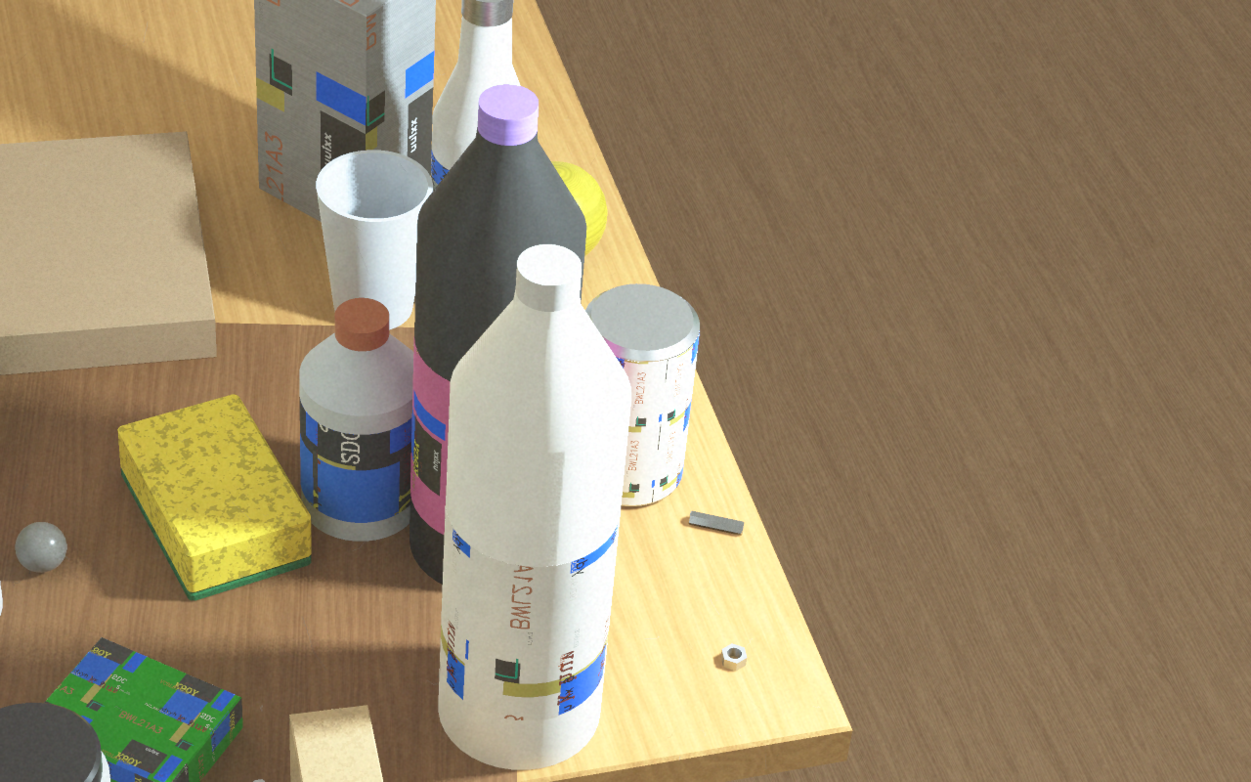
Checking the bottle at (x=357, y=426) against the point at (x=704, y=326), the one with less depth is the bottle at (x=357, y=426).
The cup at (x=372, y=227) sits 1.6 m from the camera.
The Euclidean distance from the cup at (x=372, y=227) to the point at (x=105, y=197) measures 0.2 m.
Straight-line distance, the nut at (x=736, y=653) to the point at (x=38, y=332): 0.5 m.
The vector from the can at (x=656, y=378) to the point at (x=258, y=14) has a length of 0.4 m.
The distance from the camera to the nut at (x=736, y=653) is 1.5 m.
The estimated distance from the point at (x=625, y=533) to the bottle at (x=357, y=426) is 0.2 m.
